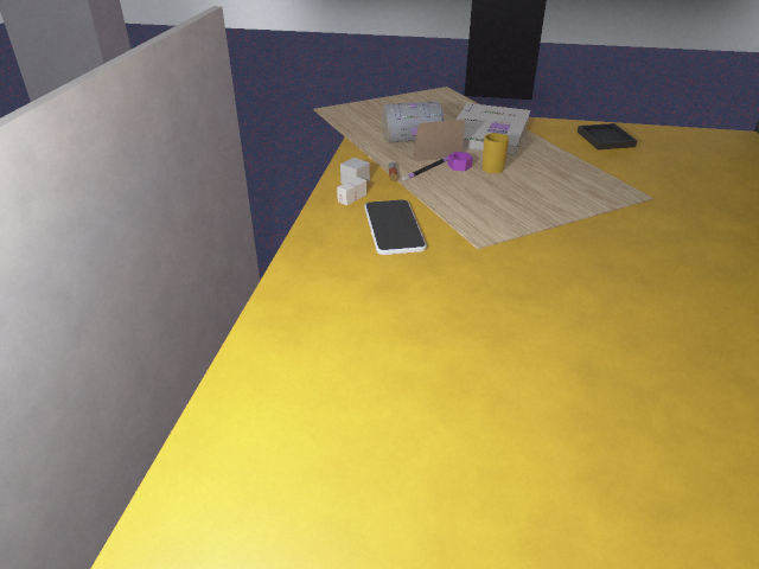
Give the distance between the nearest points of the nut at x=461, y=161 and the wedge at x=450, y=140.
0.019m.
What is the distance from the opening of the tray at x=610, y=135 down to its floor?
0.010m.
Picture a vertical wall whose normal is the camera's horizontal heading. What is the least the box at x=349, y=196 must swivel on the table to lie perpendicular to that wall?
40 degrees.
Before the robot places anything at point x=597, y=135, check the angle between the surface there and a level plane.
6 degrees.
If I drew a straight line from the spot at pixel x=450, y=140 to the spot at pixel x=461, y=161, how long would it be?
0.062m.
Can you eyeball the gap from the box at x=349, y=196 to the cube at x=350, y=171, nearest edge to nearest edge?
0.011m.
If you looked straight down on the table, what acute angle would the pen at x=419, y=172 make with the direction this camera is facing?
44 degrees.
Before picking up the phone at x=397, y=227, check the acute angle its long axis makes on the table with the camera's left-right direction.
81 degrees.
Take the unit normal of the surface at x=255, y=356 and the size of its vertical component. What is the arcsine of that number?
90 degrees.
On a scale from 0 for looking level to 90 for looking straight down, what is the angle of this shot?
36 degrees.
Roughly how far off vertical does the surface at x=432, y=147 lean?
0 degrees.
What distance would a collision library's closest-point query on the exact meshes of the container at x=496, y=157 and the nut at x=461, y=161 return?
0.018m.
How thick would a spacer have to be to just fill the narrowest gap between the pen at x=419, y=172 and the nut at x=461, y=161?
0.010m.
